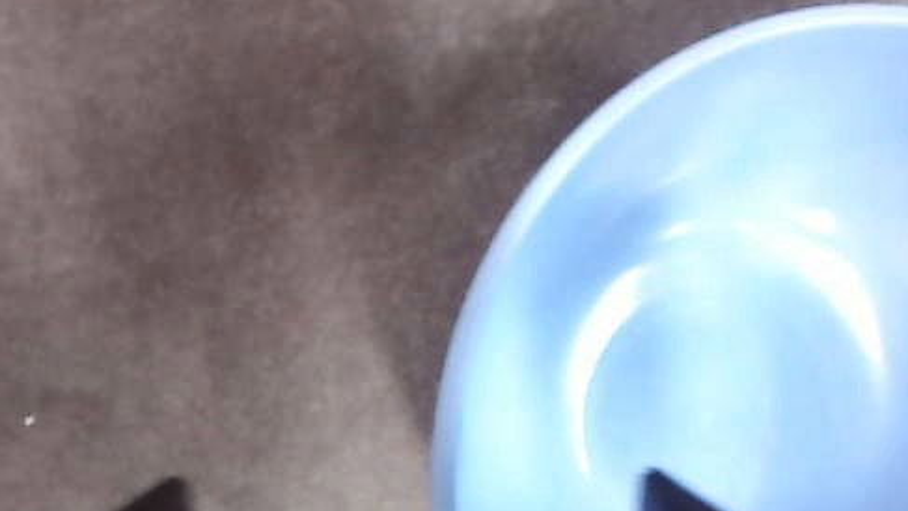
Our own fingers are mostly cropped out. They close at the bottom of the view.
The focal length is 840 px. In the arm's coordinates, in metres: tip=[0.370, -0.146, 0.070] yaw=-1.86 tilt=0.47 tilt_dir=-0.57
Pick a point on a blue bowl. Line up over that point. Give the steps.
Blue bowl: at (735, 293)
Where the gripper would land: (423, 497)
Gap right in the picture: about 0.068 m
Gap up in the picture: about 0.034 m
Picture right, in the arm's axes = (cos(yaw), sin(yaw)) = (cos(-1.86), sin(-1.86)) = (-0.285, -0.958)
Picture up, in the arm's axes = (-sin(yaw), cos(yaw)) = (0.958, -0.285)
Move = gap right * picture right + gap up * picture up = 0.068 * (-0.285, -0.958) + 0.034 * (0.958, -0.285) = (0.013, -0.075) m
Goal = tip + move = (0.370, -0.146) + (0.013, -0.075) = (0.383, -0.221) m
Distance to move = sqrt(0.013^2 + (-0.075)^2) = 0.076 m
Already lined up (within 0.02 m)? 0.076 >= 0.02, so no
